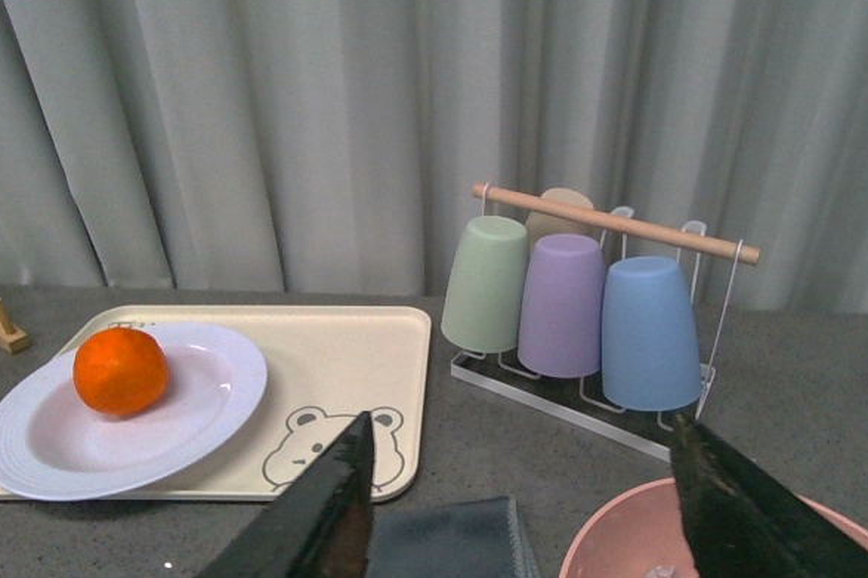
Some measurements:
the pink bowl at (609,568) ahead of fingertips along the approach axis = 5.5 inches
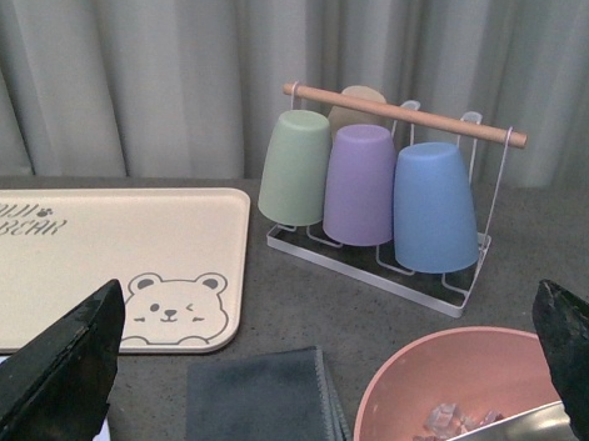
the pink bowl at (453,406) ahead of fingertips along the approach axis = 5.9 inches
